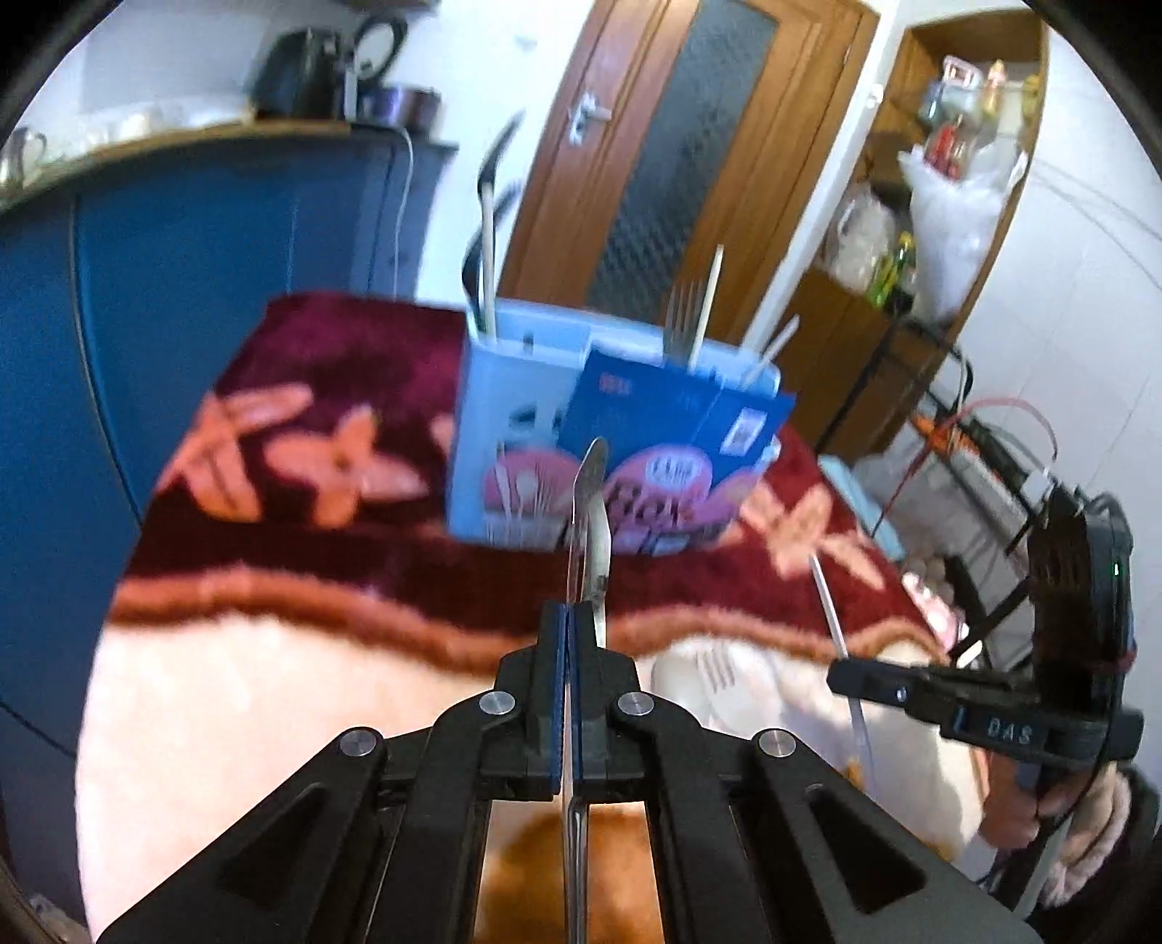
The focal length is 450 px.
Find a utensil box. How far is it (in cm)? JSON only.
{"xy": [508, 443], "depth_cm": 19.8}
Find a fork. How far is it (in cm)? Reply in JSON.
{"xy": [679, 319], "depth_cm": 23.6}
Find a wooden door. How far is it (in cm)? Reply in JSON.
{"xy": [691, 146], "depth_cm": 102.6}
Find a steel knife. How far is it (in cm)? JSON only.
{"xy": [590, 508], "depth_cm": 13.4}
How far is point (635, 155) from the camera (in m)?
1.064
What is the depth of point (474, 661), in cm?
18.3
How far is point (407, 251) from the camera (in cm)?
117.8
